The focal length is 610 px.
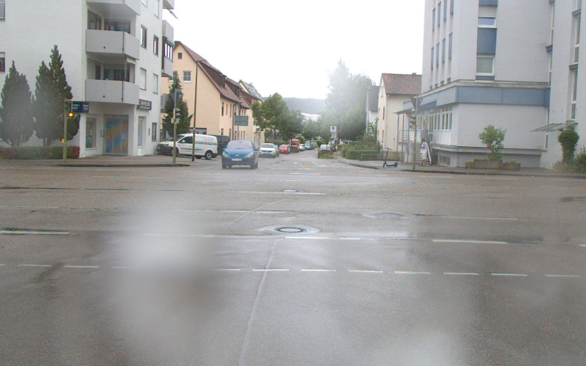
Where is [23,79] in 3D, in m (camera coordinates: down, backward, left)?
(-5.10, -31.98, 13.98)

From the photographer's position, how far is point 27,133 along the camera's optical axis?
32298mm

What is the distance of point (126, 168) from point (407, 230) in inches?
754

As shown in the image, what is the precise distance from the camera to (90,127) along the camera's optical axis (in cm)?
3945

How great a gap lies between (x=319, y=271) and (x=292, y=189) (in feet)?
41.4

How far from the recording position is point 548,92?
36013 millimetres

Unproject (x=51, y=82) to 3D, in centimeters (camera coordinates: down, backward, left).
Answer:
(-522, -3355, 1313)

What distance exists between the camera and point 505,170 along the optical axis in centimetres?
3193

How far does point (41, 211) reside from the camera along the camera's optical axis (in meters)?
15.5

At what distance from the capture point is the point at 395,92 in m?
73.1

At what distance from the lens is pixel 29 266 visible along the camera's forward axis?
9115 millimetres

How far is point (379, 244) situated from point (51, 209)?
9246 mm

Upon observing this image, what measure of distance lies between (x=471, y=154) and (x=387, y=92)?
1455 inches

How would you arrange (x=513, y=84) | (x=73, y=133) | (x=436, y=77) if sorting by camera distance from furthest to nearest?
(x=436, y=77) → (x=513, y=84) → (x=73, y=133)

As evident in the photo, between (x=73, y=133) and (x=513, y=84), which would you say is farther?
(x=513, y=84)

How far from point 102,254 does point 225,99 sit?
6027 centimetres

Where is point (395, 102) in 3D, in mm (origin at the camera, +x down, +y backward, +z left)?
(-9376, -73615, -12476)

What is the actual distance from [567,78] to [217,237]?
89.9ft

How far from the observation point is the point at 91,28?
36667mm

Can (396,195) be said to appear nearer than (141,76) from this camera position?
Yes

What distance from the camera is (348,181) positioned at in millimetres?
24249

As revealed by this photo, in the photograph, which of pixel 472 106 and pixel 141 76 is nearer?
pixel 472 106

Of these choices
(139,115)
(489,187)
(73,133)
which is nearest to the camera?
(489,187)
